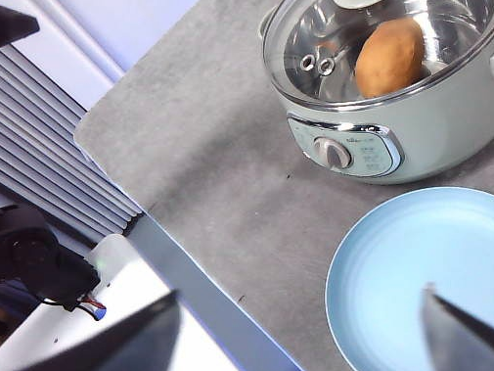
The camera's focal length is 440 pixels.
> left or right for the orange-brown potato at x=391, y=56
Right.
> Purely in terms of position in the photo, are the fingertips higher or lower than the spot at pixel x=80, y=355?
Higher.
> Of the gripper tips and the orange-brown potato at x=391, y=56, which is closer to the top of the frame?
The orange-brown potato at x=391, y=56.
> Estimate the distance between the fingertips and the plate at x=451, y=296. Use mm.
Approx. 293 millimetres.
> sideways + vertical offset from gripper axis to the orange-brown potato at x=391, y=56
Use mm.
Right by 88 millimetres / up by 62 millimetres.
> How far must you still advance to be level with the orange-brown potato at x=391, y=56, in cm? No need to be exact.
Approx. 34 centimetres.
